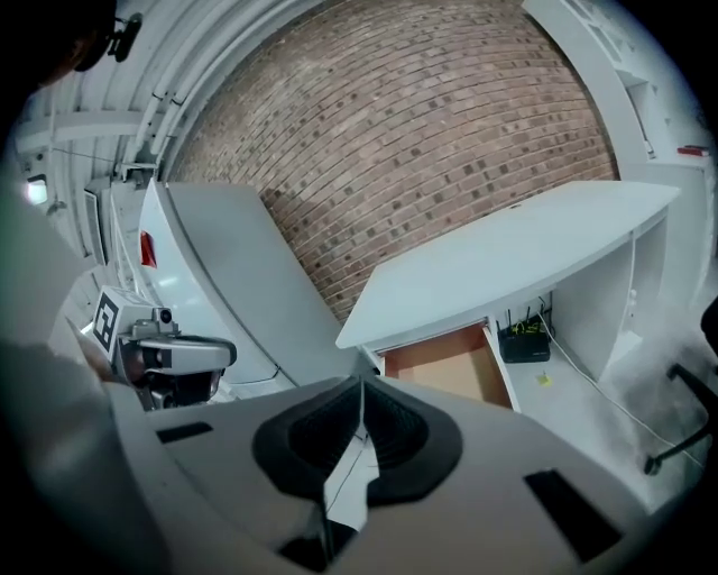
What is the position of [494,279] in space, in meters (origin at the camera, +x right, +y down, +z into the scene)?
(0.266, -0.024, 0.287)

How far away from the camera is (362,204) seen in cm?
79.9

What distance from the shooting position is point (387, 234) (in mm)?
837

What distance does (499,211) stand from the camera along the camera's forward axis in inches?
24.97

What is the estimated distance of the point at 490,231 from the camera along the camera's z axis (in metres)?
0.498

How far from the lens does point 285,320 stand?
697 mm

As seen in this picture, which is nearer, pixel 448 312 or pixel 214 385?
pixel 214 385

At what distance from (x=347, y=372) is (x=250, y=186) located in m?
1.204

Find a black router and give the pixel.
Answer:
(522, 337)

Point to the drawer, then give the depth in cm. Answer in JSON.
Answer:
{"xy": [450, 365], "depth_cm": 43.8}

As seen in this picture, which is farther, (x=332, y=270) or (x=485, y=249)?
(x=332, y=270)

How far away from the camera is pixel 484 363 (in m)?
0.385

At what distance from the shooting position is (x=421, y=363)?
0.483m

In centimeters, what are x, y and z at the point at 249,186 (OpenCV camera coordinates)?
(-62.2, -58.5, 76.5)

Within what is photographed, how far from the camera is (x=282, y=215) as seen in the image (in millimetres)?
903

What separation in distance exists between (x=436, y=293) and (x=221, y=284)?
0.663 metres

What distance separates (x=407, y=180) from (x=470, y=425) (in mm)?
893

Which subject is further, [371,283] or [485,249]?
[371,283]

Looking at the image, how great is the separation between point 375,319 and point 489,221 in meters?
0.656
